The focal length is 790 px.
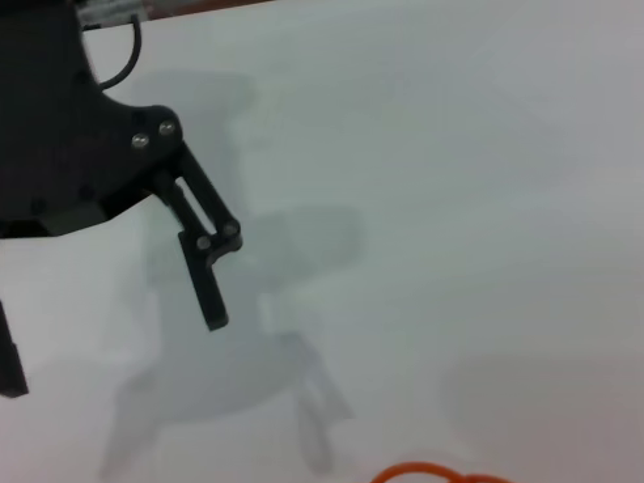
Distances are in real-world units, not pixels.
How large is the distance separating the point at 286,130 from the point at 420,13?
178 millimetres

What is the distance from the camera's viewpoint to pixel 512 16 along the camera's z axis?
0.62 meters

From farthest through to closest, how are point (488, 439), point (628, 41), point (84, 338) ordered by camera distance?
point (628, 41)
point (84, 338)
point (488, 439)

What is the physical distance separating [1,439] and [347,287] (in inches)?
7.25

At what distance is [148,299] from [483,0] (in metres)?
0.38

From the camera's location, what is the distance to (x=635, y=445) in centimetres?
35.0

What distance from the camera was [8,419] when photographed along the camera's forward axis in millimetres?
377

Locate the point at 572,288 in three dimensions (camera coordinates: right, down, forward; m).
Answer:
(0.130, 0.024, 0.417)

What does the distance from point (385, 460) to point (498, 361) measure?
0.08m

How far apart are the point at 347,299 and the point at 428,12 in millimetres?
308

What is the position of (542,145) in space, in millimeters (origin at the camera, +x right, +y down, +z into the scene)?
(139, -60, 503)

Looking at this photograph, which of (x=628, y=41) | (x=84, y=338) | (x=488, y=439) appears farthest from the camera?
(x=628, y=41)

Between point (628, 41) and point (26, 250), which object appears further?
point (628, 41)

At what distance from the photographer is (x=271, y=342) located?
401 mm

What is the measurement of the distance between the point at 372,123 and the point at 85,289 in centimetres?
21.6

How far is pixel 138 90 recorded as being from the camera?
0.57 metres

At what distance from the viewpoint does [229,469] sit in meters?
0.35

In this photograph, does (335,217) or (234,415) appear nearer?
(234,415)

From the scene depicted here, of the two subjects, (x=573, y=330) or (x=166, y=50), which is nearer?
(x=573, y=330)

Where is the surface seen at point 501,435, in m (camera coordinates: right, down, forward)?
(0.080, 0.086, 0.356)

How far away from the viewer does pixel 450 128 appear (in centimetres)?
52.0

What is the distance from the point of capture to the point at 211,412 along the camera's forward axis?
37.3 centimetres

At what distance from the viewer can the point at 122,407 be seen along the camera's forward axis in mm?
378
